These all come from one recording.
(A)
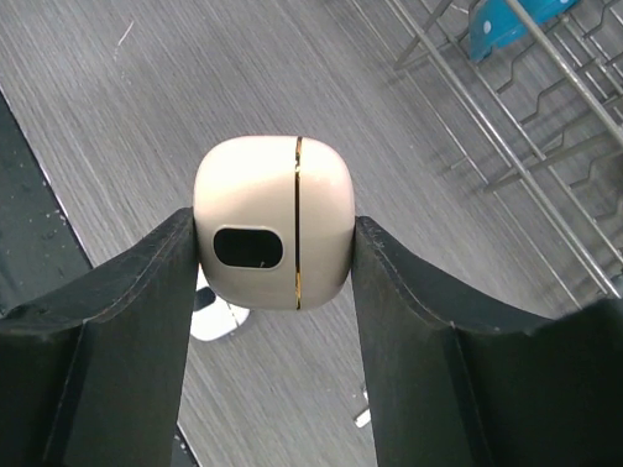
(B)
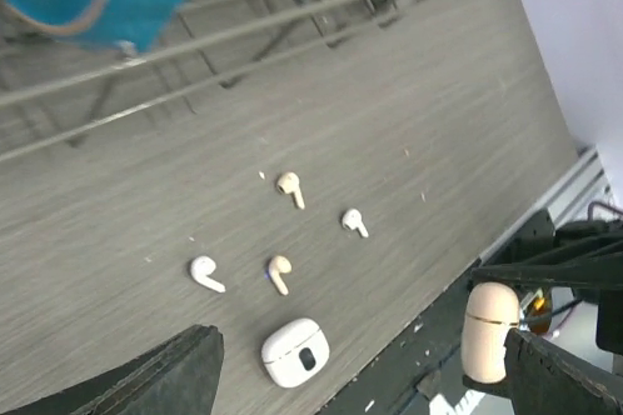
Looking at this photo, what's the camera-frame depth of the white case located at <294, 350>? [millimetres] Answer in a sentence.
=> The white case located at <294, 350> has a depth from the camera of 372 millimetres.
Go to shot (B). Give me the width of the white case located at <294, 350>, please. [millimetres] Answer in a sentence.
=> To fit around the white case located at <294, 350>, the fingers should spread 53 millimetres.
